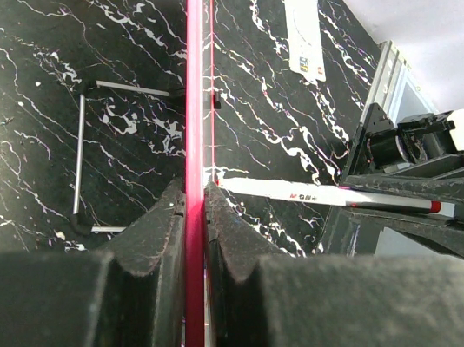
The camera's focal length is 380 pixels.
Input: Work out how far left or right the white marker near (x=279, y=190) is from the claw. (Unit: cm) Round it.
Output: 4 centimetres to the right
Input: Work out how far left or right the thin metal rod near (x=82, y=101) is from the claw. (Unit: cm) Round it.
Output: 12 centimetres to the left
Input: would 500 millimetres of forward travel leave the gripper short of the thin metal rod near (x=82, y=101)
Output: no
